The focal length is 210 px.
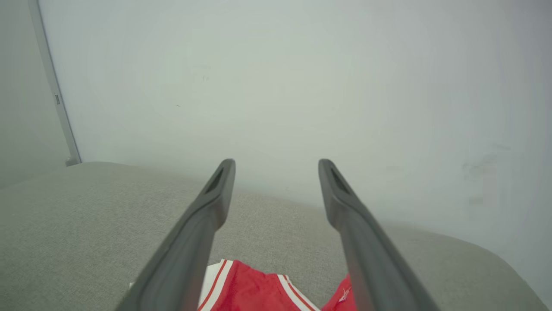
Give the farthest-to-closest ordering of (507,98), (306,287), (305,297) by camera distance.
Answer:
(507,98)
(306,287)
(305,297)

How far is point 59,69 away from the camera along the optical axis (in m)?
0.785

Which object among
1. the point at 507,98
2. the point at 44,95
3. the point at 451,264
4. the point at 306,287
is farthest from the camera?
the point at 44,95

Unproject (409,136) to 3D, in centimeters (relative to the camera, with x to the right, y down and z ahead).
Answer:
(32.7, -4.2, 50.5)

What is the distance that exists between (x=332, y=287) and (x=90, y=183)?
1.930ft

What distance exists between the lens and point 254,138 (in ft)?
2.061

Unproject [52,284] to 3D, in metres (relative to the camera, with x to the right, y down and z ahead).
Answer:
(-0.301, 0.177, 0.262)

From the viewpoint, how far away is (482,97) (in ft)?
1.438

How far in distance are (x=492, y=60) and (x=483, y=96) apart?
75 millimetres

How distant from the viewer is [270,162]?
639mm

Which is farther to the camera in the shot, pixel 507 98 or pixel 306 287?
pixel 507 98

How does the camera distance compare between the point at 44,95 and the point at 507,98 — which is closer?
the point at 507,98

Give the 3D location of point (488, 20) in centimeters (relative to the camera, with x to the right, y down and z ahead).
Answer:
(43.1, -26.7, 39.5)

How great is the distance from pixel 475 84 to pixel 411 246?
1.229 feet

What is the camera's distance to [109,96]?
75.0 cm

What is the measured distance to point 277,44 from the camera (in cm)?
52.9

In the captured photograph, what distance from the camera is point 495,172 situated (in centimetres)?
47.3

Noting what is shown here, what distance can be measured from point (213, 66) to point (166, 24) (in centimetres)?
19.0

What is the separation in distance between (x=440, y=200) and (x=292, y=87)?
0.484 m

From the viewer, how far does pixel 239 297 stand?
0.250 metres

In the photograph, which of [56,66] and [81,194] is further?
[56,66]

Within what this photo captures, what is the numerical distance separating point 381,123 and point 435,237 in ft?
0.893

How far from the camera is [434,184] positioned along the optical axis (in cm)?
52.2
